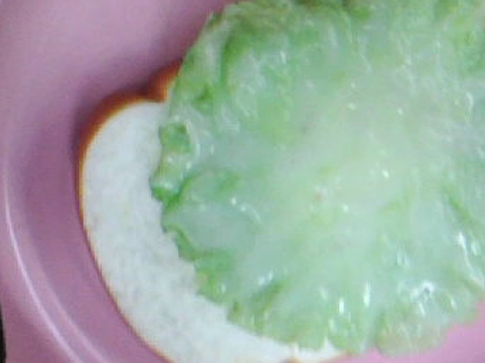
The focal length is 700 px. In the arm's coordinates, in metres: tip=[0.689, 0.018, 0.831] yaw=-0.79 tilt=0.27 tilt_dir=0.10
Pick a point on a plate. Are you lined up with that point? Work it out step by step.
Plate: pixel (43, 40)
Spot straight below the gripper: (229, 210)
Error right in the picture ≈ -0.049 m
Error up in the picture ≈ 0.046 m
Picture right, in the arm's axes = (cos(yaw), sin(yaw)) = (cos(-0.79), sin(-0.79)) = (0.704, -0.710)
Picture up, in the arm's axes = (-sin(yaw), cos(yaw)) = (0.710, 0.704)
Move = error right × picture right + error up × picture up = -0.049 × (0.704, -0.710) + 0.046 × (0.710, 0.704) = (-0.002, 0.067) m
Goal = tip + move = (0.689, 0.018) + (-0.002, 0.067) = (0.687, 0.085) m
Length of the move = √((-0.002)² + 0.067²) = 0.067 m
Lined up (within 0.02 m)? 0.067 ≥ 0.02, so no
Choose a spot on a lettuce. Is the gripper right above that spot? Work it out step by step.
Lettuce: pixel (354, 153)
Spot straight below the gripper: (229, 210)
Error right in the picture ≈ 0.035 m
Error up in the picture ≈ 0.016 m
Picture right, in the arm's axes = (cos(yaw), sin(yaw)) = (cos(-0.79), sin(-0.79)) = (0.704, -0.710)
Picture up, in the arm's axes = (-sin(yaw), cos(yaw)) = (0.710, 0.704)
Move = error right × picture right + error up × picture up = 0.035 × (0.704, -0.710) + 0.016 × (0.710, 0.704) = (0.036, -0.014) m
Goal = tip + move = (0.689, 0.018) + (0.036, -0.014) = (0.725, 0.004) m
Length of the move = √(0.036² + (-0.014)²) = 0.039 m
Lined up (within 0.02 m)? 0.039 ≥ 0.02, so no
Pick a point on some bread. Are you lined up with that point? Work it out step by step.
Bread: pixel (142, 257)
Spot straight below the gripper: (229, 210)
Error right in the picture ≈ -0.024 m
Error up in the picture ≈ -0.014 m
Picture right, in the arm's axes = (cos(yaw), sin(yaw)) = (cos(-0.79), sin(-0.79)) = (0.704, -0.710)
Picture up, in the arm's axes = (-sin(yaw), cos(yaw)) = (0.710, 0.704)
Move = error right × picture right + error up × picture up = -0.024 × (0.704, -0.710) + (-0.014) × (0.710, 0.704) = (-0.027, 0.007) m
Goal = tip + move = (0.689, 0.018) + (-0.027, 0.007) = (0.662, 0.025) m
Length of the move = √((-0.027)² + 0.007²) = 0.028 m
Lined up (within 0.02 m)? 0.028 ≥ 0.02, so no
